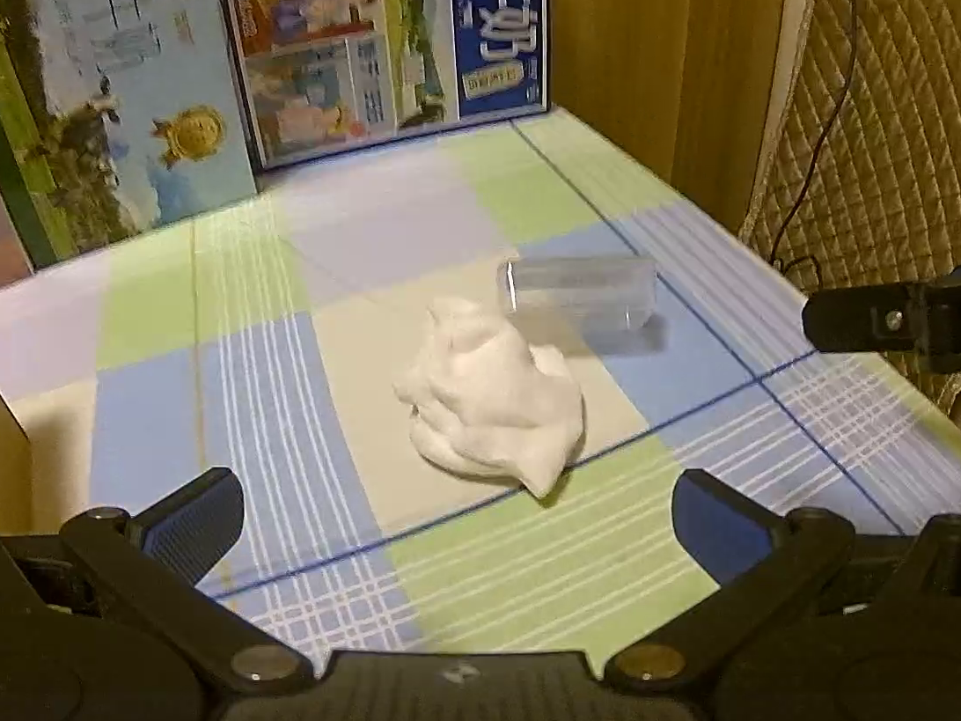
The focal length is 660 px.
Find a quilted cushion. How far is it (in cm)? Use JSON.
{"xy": [957, 155], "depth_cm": 56.8}
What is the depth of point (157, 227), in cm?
48.8
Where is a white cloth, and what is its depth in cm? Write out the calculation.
Pixel: (498, 406)
Endpoints: (412, 365), (578, 439)
Size in pixels = √((578 - 412)² + (439 - 365)²) = 182 px
Real size ≈ 8.6 cm
Depth = focal length · real size / size in pixels = 660 · 8.6 / 182 = 31.2 cm
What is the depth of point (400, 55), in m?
0.524
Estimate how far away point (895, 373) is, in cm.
33.8
